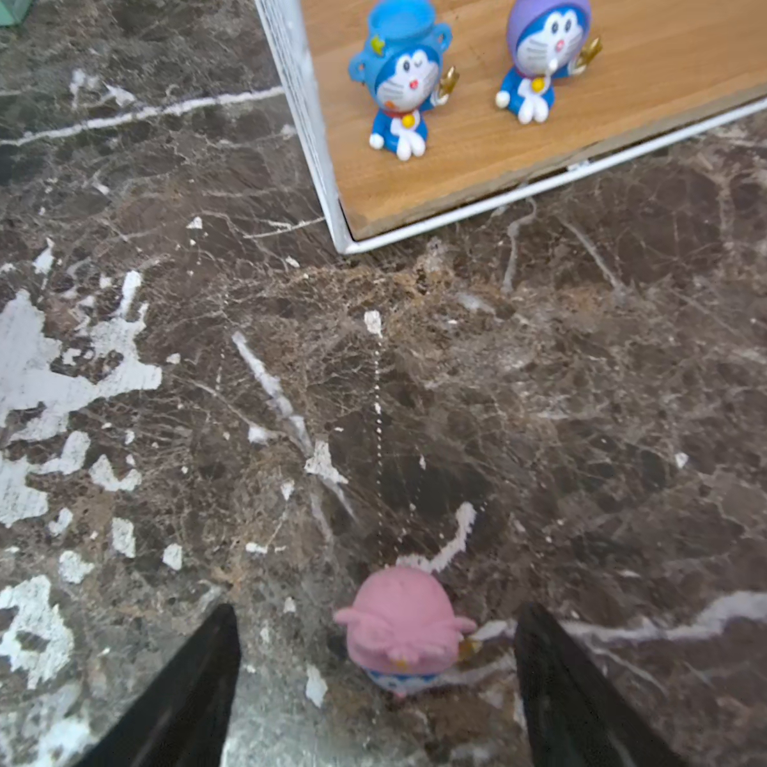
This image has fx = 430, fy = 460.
how should the end effector move to reach the small pink toy at (x=408, y=632), relative to itself
(Unit: millimetres)
=> 7 mm to the right, 11 mm down, 8 mm forward
What lateral correction lines the TCP up with the blue toy at (x=399, y=65) (millimetres)?
=> 7 mm to the right
From where this photo was taken, how far away is the blue toy at (x=399, y=65)?
(a) 97 mm (b) 224 mm (c) 148 mm (d) 64 mm
=> c
Looking through the gripper camera, what's the vertical distance between the gripper's aim line and the blue toy at (x=399, y=65)?
(a) 114 mm down (b) 114 mm up
=> b
